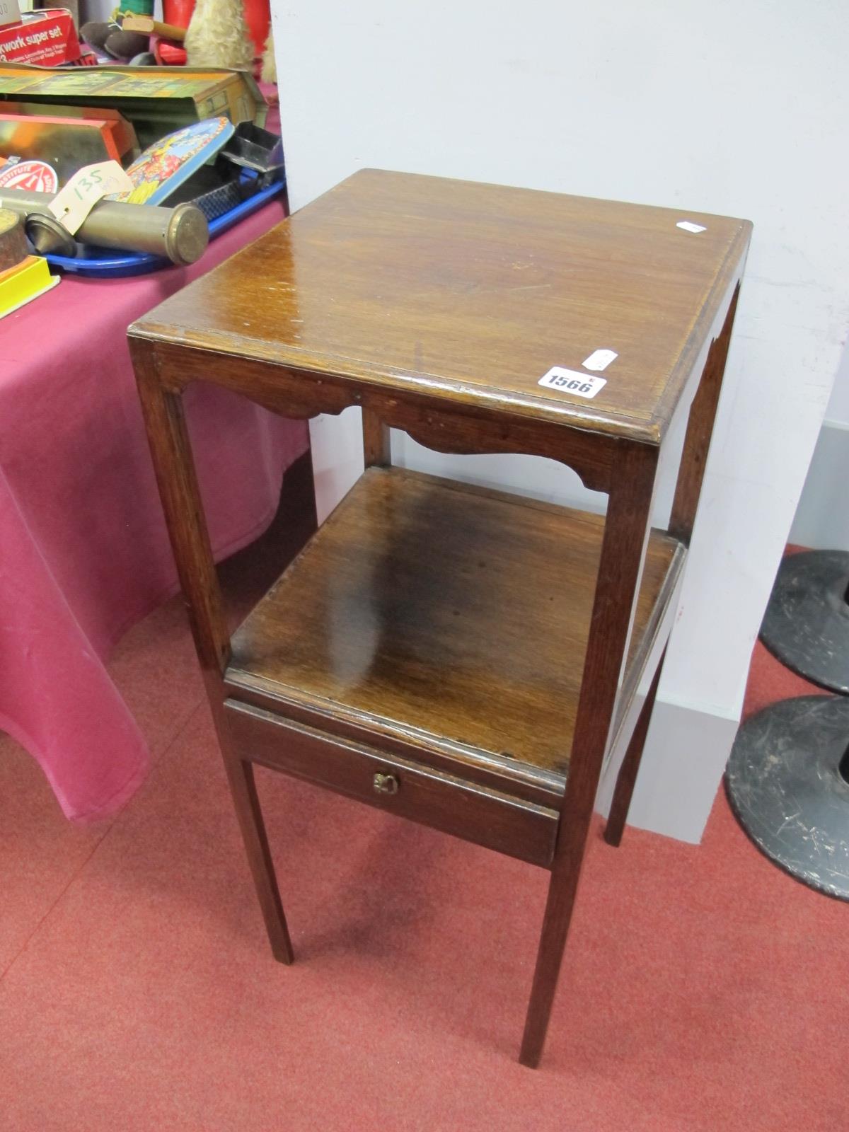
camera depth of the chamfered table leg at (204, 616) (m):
1.16
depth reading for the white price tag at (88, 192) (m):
1.30
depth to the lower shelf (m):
1.23
